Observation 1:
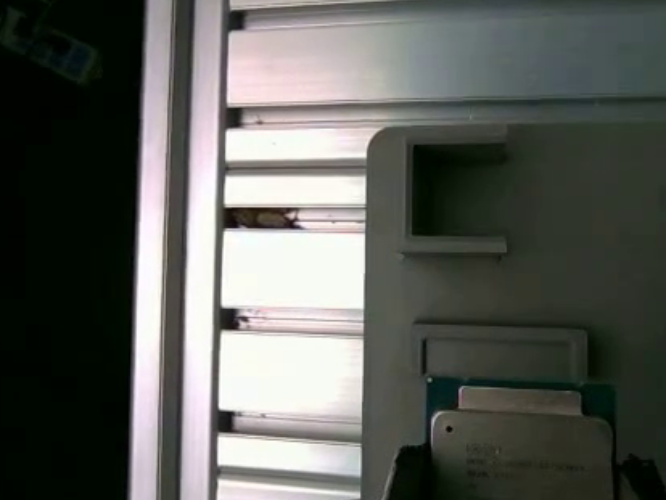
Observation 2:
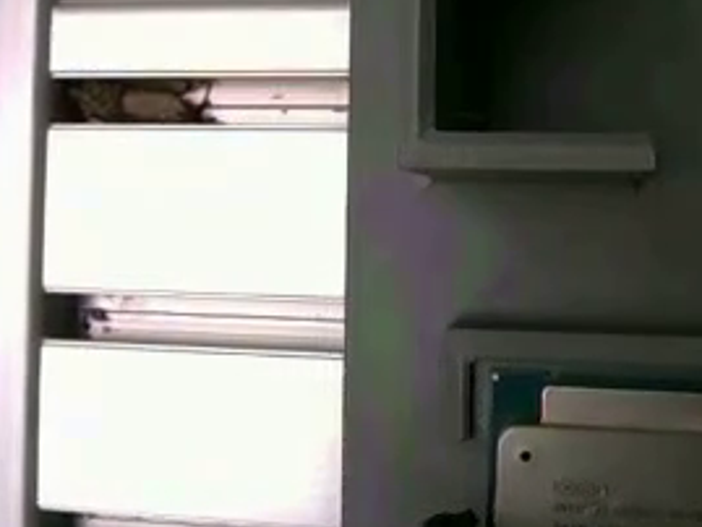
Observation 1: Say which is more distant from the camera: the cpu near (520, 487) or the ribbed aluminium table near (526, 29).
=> ribbed aluminium table
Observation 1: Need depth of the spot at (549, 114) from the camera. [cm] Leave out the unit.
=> 22.6
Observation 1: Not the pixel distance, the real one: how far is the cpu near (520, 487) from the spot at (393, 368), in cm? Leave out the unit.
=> 7.9
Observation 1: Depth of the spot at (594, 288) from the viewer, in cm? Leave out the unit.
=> 21.1
